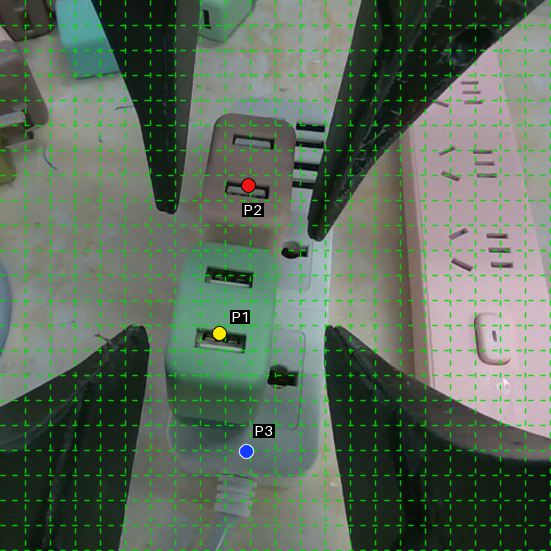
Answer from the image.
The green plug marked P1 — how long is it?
Approx. 1.9 in.
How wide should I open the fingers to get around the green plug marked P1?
Approx. 1.0 in.
